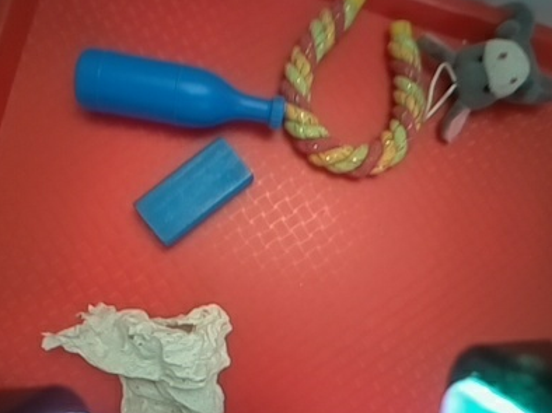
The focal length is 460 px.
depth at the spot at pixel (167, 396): 21.5 cm
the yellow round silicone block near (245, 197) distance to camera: no yellow round silicone block visible
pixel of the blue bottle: (168, 88)
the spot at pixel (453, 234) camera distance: 25.5 cm
